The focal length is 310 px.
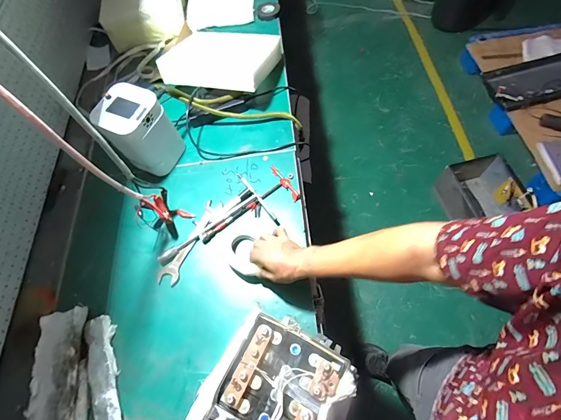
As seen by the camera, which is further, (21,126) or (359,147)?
(359,147)

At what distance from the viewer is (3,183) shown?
78.6 centimetres

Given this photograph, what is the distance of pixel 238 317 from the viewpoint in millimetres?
687

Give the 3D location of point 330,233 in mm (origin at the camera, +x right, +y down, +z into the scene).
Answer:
(234, 107, 1460)

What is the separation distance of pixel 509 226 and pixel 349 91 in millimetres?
1869

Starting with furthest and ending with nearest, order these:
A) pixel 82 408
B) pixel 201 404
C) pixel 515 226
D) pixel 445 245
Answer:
pixel 82 408 → pixel 201 404 → pixel 445 245 → pixel 515 226

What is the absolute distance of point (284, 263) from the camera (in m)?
0.589

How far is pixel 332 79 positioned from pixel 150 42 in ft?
4.279

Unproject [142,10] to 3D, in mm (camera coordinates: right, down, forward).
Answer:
(-444, -645, 1002)

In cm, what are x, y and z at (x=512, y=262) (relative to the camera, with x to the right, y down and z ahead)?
(20.6, 4.7, 27.9)

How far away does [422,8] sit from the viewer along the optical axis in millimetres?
2126

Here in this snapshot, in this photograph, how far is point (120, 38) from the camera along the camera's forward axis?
3.394 feet

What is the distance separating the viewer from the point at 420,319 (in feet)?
4.301

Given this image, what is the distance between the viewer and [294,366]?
431 millimetres

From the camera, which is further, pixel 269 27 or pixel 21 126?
pixel 269 27

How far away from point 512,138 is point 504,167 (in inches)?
18.49

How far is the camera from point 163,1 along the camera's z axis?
101.7 cm

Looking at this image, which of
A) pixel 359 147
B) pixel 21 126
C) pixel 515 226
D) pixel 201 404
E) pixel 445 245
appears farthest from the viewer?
pixel 359 147

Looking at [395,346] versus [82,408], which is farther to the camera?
[395,346]

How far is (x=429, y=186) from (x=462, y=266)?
144.8 cm

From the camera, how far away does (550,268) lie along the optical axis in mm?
238

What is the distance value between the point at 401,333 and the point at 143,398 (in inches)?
40.82

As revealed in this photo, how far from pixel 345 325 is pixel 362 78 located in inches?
60.84
